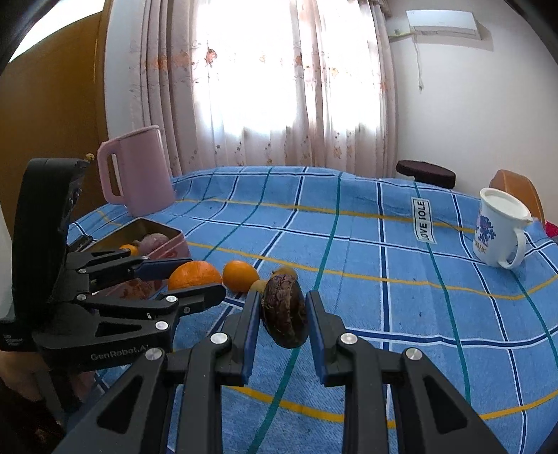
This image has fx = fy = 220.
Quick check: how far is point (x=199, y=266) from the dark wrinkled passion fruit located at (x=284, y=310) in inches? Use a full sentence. The 3D distance between point (x=199, y=266) and the dark wrinkled passion fruit located at (x=284, y=310) comes to 3.7 in.
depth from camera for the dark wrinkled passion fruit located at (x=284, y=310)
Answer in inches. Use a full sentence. The camera is separated from the dark wrinkled passion fruit located at (x=284, y=310) by 4.0 in.
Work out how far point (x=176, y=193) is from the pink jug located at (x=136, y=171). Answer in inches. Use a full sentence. Point (x=176, y=193) and the pink jug located at (x=136, y=171) sit about 5.8 in from each other.
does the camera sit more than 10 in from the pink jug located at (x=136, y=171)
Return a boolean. True
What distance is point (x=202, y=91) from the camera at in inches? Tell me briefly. Measured from the camera, point (x=202, y=91) is 37.9 in away.
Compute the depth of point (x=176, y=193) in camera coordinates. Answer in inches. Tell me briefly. In camera coordinates, point (x=176, y=193) has a depth of 22.1 in.
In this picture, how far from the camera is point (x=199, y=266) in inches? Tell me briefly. Point (x=199, y=266) appears at a camera distance of 6.6 in.
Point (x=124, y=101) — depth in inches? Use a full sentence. From the viewpoint of this photo, point (x=124, y=101) is 28.9 in away.
